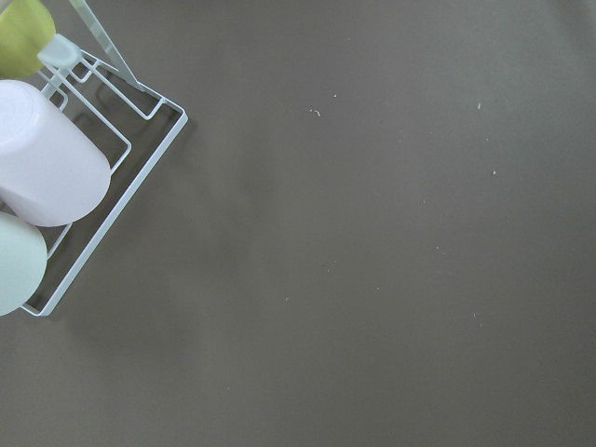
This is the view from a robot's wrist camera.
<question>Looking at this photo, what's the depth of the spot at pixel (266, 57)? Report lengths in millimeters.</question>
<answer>440 mm</answer>
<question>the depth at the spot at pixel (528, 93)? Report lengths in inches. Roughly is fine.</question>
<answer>17 in</answer>
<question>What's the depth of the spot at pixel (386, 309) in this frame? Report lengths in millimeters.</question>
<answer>392 mm</answer>
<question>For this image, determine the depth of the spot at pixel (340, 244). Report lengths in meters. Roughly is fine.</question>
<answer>0.40 m</answer>
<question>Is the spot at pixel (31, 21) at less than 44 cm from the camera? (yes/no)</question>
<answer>Yes</answer>
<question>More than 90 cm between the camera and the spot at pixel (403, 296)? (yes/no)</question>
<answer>No</answer>
